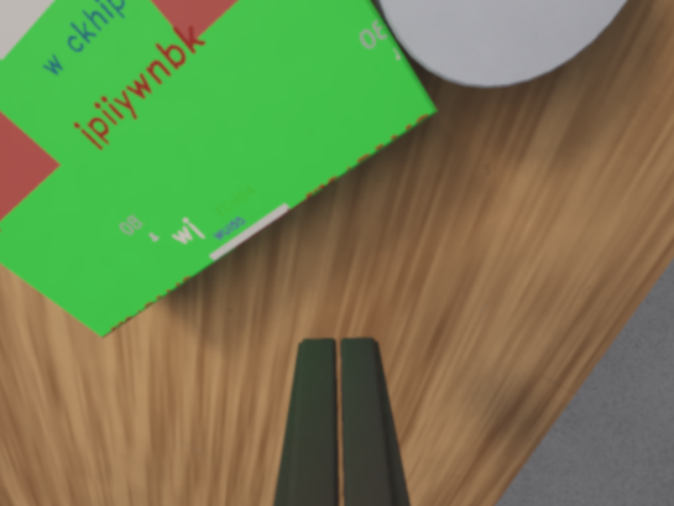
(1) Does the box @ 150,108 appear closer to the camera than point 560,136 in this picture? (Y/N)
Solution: Y
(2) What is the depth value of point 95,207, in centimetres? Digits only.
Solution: 11.2
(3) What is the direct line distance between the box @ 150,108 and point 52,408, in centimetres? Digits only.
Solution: 17.1
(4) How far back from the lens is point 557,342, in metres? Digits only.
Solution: 0.178
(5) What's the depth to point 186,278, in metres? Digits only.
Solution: 0.124
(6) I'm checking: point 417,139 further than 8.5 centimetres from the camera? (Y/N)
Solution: Y
